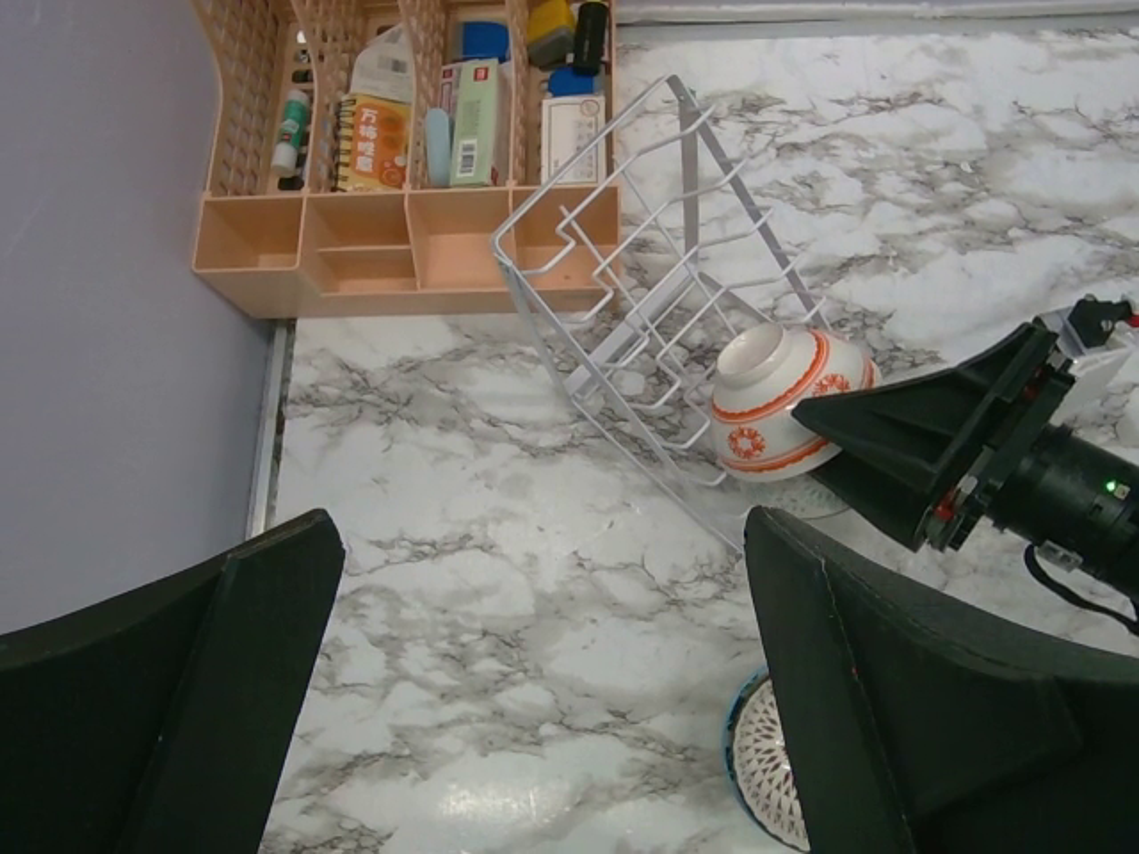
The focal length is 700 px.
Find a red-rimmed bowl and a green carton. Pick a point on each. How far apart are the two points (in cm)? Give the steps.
Red-rimmed bowl: at (778, 401), depth ~ 40.4 cm
Green carton: at (472, 121), depth ~ 55.8 cm
Difference in the image plane ~ 30.7 cm
Depth difference = 55.8 - 40.4 = 15.4 cm
Total distance = sqrt(difference in the image plane**2 + depth difference**2) = sqrt(30.7**2 + 15.4**2) = 34.3 cm
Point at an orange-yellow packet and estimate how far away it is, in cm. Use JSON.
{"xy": [367, 143], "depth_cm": 59.3}
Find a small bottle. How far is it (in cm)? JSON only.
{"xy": [290, 128], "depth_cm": 62.5}
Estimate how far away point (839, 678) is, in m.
0.097
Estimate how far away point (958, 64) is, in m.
0.634
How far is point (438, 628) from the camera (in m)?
0.533
